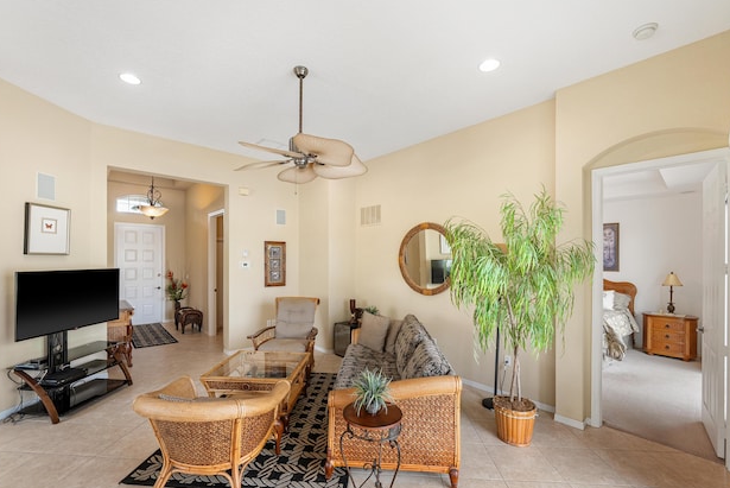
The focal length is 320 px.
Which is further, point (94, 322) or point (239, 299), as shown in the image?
point (239, 299)

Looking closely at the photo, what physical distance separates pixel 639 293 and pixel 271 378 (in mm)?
6112

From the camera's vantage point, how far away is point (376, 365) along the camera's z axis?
335 cm

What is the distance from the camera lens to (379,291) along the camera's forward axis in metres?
4.94

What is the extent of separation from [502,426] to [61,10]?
14.0 ft

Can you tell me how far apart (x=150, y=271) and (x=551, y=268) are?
7.90m

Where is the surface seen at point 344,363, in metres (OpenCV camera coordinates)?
(-0.21, 1.25, 3.34)

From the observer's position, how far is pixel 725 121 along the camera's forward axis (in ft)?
7.35

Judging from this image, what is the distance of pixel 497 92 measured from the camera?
9.94ft

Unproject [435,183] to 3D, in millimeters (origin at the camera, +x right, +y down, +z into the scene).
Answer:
(914, -789, 4229)

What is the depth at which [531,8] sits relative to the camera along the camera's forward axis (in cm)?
203

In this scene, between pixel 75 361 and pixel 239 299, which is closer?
pixel 75 361

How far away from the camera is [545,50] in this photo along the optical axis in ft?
7.99

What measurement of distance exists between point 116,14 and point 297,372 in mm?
2999

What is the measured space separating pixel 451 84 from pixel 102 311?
14.3 feet

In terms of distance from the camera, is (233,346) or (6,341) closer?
(6,341)

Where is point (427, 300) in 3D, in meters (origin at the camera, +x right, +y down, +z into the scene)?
(0.83, 0.76, 4.27)

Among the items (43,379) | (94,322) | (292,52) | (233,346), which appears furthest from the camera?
(233,346)

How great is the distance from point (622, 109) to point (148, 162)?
509 cm

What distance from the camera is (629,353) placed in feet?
16.7

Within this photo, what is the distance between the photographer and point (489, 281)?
240cm

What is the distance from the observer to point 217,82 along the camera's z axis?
2.86 metres

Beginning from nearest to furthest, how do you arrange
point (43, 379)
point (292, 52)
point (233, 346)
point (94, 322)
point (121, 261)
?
1. point (292, 52)
2. point (43, 379)
3. point (94, 322)
4. point (233, 346)
5. point (121, 261)
